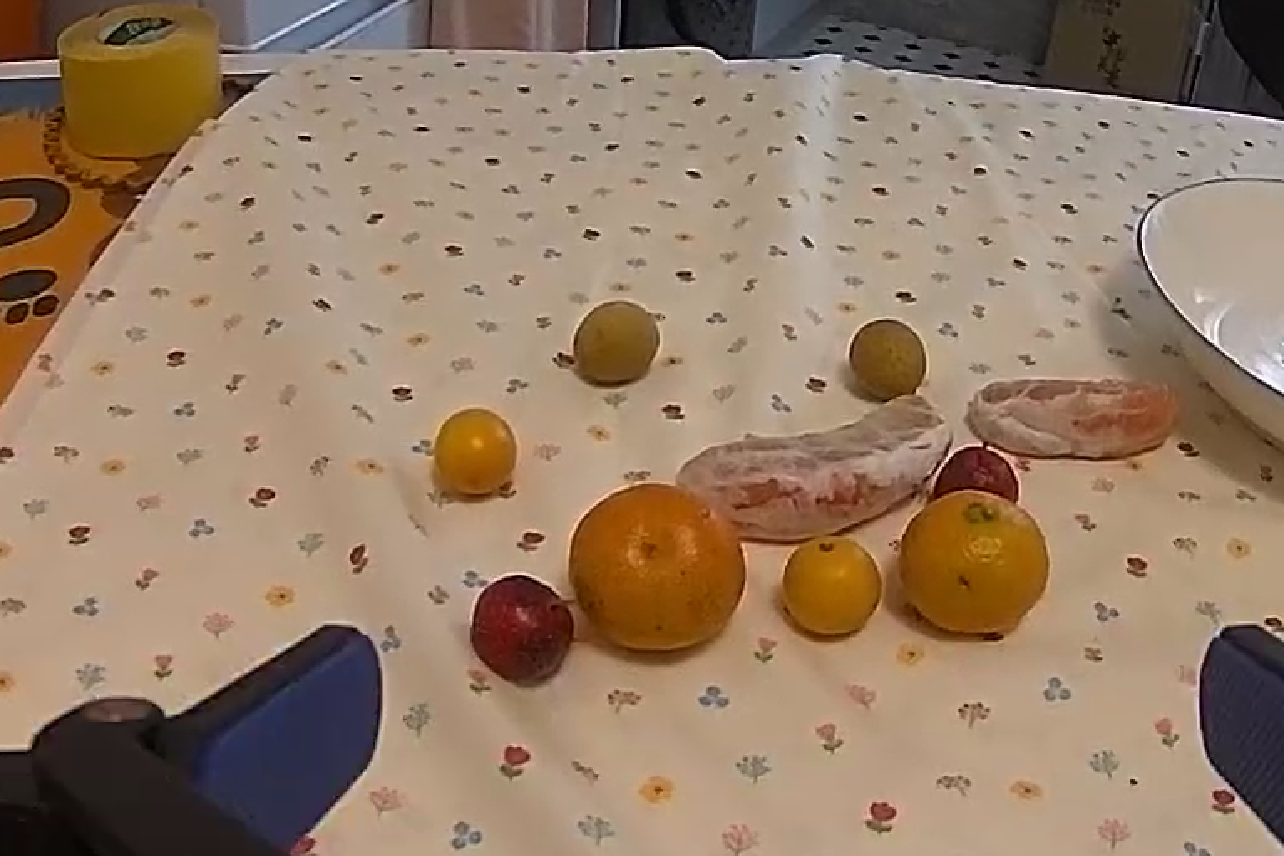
Depth estimate for the yellow tape roll, please. Report lengths in cm. Estimated at 49.2 centimetres.
width of the dark red fruit located at column 524, row 630? Report lengths in cm. Probably around 2.5 centimetres.
Where along the depth axis is the dark red fruit located at column 524, row 630, counting from the camera? Report lengths in cm. 28.8 centimetres.
How far off is the small yellow fruit located at column 831, row 585 from whoever took this picture? Report lengths in cm. The camera is 31.5 centimetres from the small yellow fruit located at column 831, row 585.
